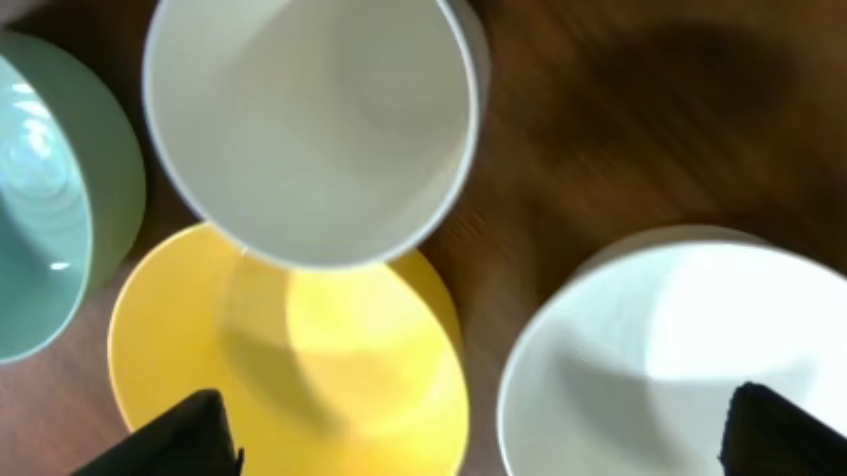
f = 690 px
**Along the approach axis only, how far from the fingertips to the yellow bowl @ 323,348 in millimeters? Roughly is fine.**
135

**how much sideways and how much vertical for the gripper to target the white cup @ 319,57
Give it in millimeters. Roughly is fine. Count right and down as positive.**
(-53, -12)

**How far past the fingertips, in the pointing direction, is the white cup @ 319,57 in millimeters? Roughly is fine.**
144

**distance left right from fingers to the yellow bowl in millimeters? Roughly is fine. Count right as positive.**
-62

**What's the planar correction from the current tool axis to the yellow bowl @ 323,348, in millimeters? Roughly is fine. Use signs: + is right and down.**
(-62, 98)

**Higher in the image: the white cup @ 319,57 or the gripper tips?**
the white cup @ 319,57

